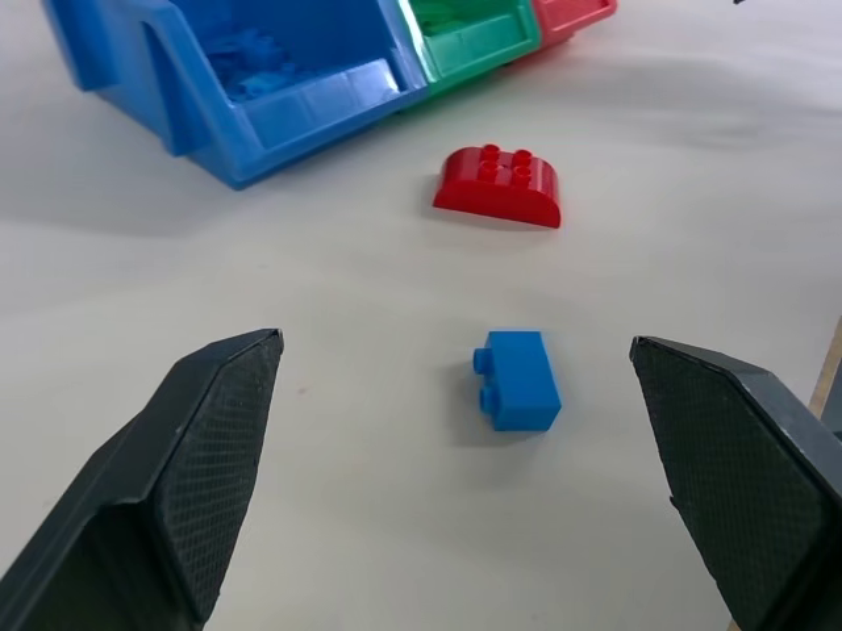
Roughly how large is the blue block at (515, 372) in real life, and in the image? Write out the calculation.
Physical size ≈ 3.4 cm
Opposite edges: (508, 331), (525, 430)
Size in the image = √((525 − 508)² + (430 − 331)²) = 100 px
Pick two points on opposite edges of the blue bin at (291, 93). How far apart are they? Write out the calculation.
Physical size ≈ 18.5 cm
Opposite edges: (100, 93), (425, 93)
Size in the image = 425 − 100 = 325 px
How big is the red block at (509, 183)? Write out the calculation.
Physical size ≈ 5.8 cm
Opposite edges: (442, 172), (558, 192)
Size in the image = √((558 − 442)² + (192 − 172)²) = 118 px
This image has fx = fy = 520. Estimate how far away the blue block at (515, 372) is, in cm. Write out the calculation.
Distance = focal length × physical size ÷ size in the image = 520 × 3.4 ÷ 100 = 17.7 cm
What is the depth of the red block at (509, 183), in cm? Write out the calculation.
Distance = focal length × physical size ÷ size in the image = 520 × 5.8 ÷ 118 = 25.6 cm
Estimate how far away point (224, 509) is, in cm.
7.1
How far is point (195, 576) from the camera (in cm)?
6.4
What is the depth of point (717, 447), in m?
0.074
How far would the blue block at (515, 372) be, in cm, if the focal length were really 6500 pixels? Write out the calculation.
Distance = focal length × physical size ÷ size in the image = 6500 × 3.4 ÷ 100 = 221.0 cm
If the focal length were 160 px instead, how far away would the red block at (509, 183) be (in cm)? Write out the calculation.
Distance = focal length × physical size ÷ size in the image = 160 × 5.8 ÷ 118 = 7.9 cm
